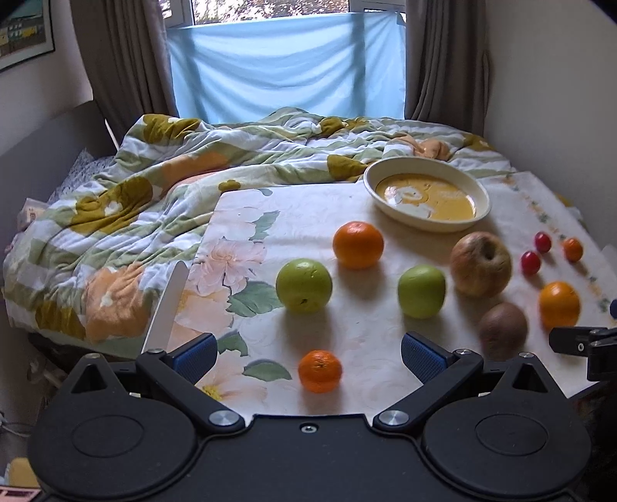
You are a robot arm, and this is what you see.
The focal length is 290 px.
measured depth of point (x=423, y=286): 24.1 centimeters
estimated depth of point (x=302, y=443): 5.4 centimeters
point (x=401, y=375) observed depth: 22.7 centimeters
